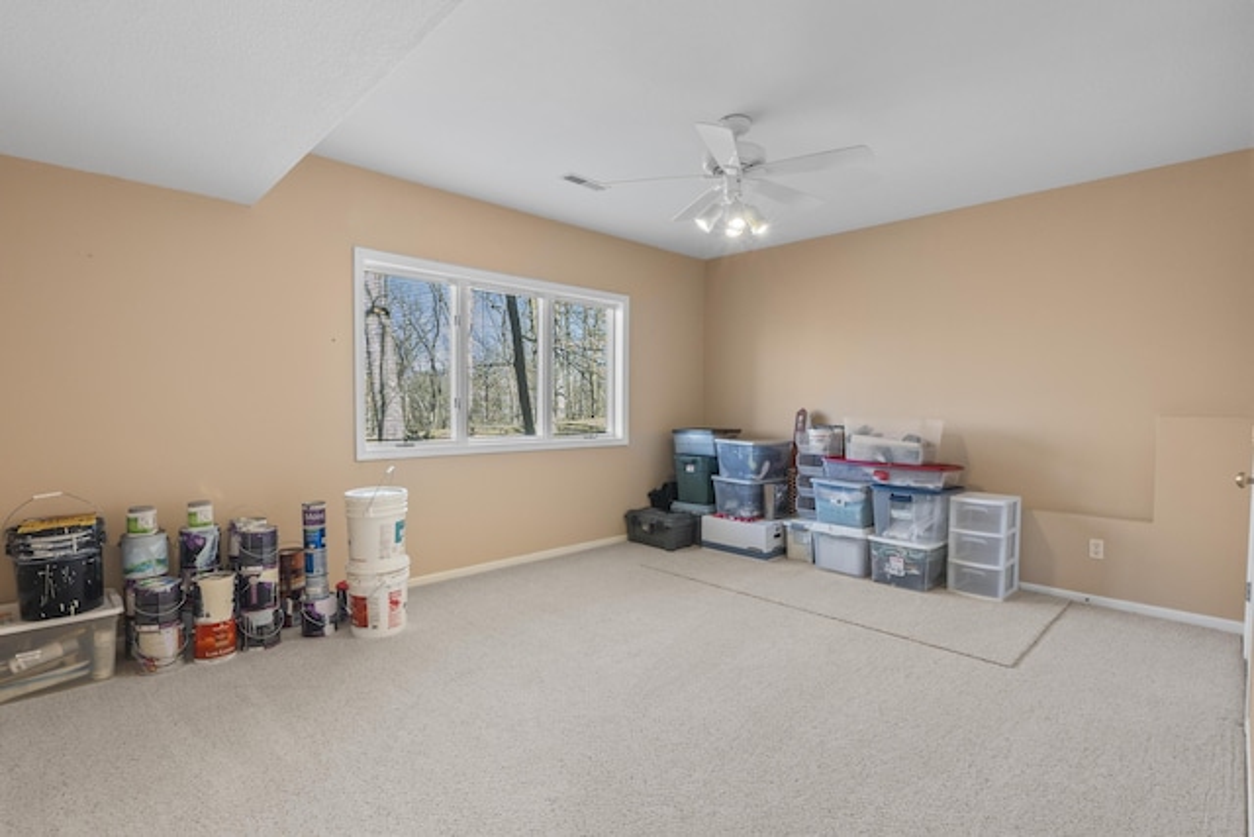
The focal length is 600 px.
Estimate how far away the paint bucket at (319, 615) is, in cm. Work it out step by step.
Edges: (318, 596), (318, 638)
Actual span ≈ 21.9 cm
Span in the image = 638 − 596 = 42 px
Depth = focal length × actual span / span in the image = 600 × 21.9 / 42 = 312.9 cm
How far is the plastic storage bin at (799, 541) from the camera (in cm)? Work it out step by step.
Edges: (800, 519), (800, 562)
Actual span ≈ 34.4 cm
Span in the image = 562 − 519 = 43 px
Depth = focal length × actual span / span in the image = 600 × 34.4 / 43 = 480.0 cm
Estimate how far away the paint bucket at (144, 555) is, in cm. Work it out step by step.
Edges: (119, 554), (169, 554)
Actual span ≈ 23.6 cm
Span in the image = 169 − 119 = 50 px
Depth = focal length × actual span / span in the image = 600 × 23.6 / 50 = 283.2 cm
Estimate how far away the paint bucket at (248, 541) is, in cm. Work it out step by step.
Edges: (250, 517), (250, 568)
Actual span ≈ 26.1 cm
Span in the image = 568 − 517 = 51 px
Depth = focal length × actual span / span in the image = 600 × 26.1 / 51 = 307.1 cm
